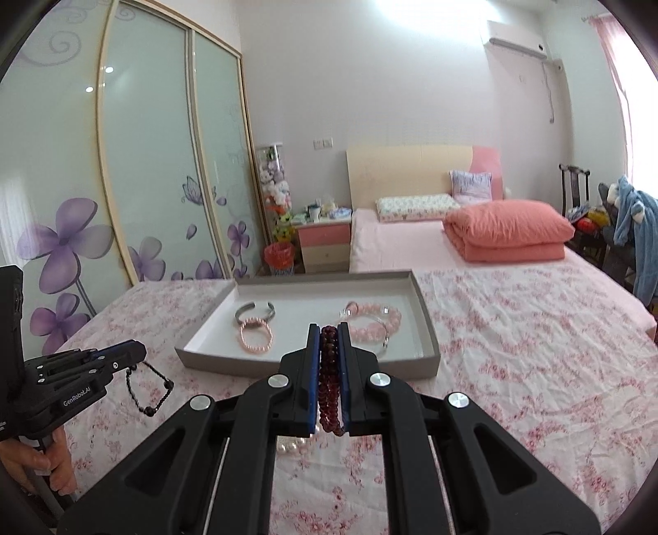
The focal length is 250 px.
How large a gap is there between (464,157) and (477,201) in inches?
18.01

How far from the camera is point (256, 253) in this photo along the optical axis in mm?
2269

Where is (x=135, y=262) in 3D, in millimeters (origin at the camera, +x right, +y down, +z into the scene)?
(-908, -21, 945)

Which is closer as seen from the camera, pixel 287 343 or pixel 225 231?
pixel 287 343

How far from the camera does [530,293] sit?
33.6 cm

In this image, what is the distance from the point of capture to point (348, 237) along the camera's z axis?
2072 mm

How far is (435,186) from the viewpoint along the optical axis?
2.066 metres

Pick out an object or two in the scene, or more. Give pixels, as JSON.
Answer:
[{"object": "dark red bead bracelet", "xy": [329, 370]}, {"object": "black bead bracelet", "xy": [149, 388]}, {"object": "grey tray", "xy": [205, 350]}]

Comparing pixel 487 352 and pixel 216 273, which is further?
pixel 216 273

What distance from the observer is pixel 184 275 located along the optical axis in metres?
1.323

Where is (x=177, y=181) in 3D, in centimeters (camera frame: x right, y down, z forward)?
(-89.6, -50.8, 124.8)

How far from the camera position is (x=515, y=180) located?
1.957 m

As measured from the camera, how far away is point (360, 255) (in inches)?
53.96

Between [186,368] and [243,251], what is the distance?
1831mm

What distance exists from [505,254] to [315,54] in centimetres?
228.2

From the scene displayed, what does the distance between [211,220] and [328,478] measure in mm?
1717

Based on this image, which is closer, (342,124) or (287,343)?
(287,343)

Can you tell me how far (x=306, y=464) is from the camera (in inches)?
6.71
